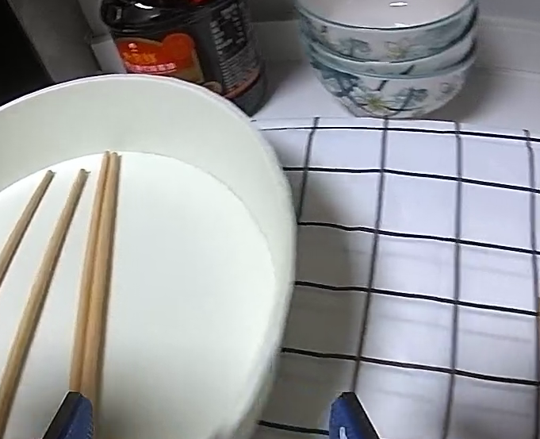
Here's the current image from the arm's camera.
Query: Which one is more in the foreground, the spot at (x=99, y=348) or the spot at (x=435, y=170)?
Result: spot at (x=99, y=348)
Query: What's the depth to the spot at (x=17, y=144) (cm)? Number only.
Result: 30.1
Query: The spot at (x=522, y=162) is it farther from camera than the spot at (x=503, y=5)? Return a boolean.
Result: False
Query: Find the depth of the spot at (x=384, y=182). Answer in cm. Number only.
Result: 28.4
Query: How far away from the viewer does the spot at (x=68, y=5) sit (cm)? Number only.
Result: 37.9
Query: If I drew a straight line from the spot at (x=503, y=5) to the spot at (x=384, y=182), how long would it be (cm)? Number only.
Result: 19.9
